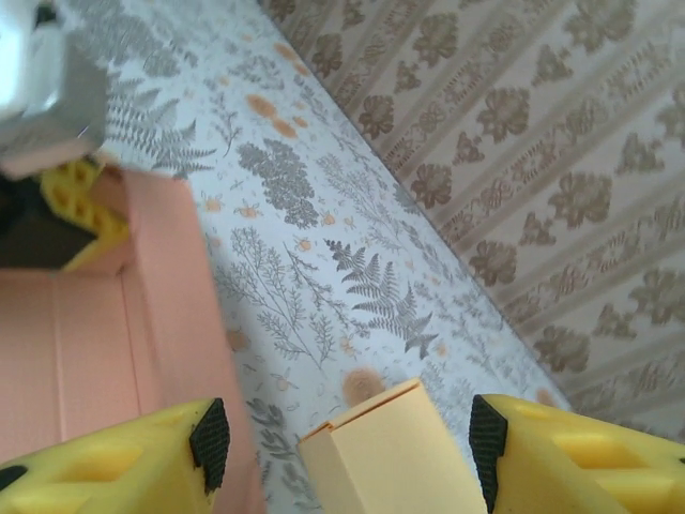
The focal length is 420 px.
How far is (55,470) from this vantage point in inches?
2.42

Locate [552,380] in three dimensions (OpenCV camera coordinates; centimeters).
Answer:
(27.7, 16.5, 55.4)

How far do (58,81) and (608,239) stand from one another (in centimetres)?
53.1

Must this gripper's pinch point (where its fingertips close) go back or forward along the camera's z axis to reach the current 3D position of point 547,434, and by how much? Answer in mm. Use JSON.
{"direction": "back", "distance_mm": 23}

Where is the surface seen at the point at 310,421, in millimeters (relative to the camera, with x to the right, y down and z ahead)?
(-26, 122, 310)

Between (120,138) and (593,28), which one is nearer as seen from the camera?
(120,138)

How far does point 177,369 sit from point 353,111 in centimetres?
57.0

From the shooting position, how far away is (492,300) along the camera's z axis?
58.7cm

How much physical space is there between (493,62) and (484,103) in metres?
0.049

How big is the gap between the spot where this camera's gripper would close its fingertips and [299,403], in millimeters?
235

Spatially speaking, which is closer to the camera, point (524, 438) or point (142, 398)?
point (524, 438)

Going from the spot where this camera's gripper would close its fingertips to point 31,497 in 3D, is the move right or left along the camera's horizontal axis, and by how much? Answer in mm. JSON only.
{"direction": "left", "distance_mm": 44}

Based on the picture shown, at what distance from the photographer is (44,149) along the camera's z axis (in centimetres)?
14.4

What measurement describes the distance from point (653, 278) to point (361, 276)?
1.080 ft

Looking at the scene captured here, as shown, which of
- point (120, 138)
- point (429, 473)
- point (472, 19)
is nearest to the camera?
point (429, 473)

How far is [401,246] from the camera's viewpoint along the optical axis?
1.675ft

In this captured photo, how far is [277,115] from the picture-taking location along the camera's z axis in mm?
529

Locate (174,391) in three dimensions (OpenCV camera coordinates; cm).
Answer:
(-7.3, 5.7, 17.7)

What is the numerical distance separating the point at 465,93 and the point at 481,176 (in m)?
0.111

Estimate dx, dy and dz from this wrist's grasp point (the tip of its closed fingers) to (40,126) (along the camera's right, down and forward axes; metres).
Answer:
(-0.101, -0.078, 0.042)

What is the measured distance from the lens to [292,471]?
0.923 ft

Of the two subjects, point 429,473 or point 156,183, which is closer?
point 156,183

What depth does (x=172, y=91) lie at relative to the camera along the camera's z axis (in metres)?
0.442

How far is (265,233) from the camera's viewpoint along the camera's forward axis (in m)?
0.397

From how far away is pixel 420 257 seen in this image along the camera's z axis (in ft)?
1.708

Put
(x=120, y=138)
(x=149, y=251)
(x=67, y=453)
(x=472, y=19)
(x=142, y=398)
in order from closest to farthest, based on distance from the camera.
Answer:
(x=67, y=453) → (x=149, y=251) → (x=142, y=398) → (x=120, y=138) → (x=472, y=19)

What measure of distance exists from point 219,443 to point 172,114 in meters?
0.410
